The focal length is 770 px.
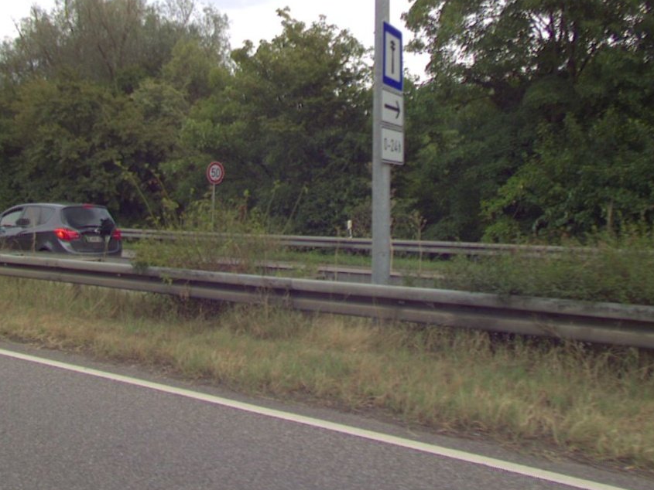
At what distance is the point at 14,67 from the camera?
55692 millimetres

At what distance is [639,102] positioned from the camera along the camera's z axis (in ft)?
74.0

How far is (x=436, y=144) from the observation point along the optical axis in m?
29.9

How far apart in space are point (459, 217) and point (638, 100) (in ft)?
31.7

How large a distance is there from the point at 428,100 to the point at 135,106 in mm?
25486

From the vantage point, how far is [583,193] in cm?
2334

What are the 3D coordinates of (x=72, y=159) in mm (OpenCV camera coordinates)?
(-12268, -3982, 35933)

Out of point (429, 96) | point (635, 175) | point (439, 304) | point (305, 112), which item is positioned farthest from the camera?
point (305, 112)

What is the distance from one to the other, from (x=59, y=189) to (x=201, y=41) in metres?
21.2

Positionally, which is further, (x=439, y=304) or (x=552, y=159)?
(x=552, y=159)

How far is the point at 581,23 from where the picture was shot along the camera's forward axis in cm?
2309

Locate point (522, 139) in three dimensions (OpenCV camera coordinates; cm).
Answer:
(610, -329, 2508)

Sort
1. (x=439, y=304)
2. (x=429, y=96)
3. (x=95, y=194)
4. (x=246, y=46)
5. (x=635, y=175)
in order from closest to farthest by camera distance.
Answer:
(x=439, y=304)
(x=635, y=175)
(x=429, y=96)
(x=246, y=46)
(x=95, y=194)

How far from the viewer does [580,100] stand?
2390 cm

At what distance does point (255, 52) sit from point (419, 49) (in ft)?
30.2

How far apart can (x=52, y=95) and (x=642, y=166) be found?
2991 centimetres

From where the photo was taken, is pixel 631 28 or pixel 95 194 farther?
pixel 95 194

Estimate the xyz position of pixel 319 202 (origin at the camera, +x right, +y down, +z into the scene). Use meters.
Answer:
(-0.34, -1.58, 28.86)

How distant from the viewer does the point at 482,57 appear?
2955cm

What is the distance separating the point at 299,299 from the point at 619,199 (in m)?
17.1

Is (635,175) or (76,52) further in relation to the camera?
(76,52)

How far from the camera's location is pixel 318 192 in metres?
28.3

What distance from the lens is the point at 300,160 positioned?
94.2ft
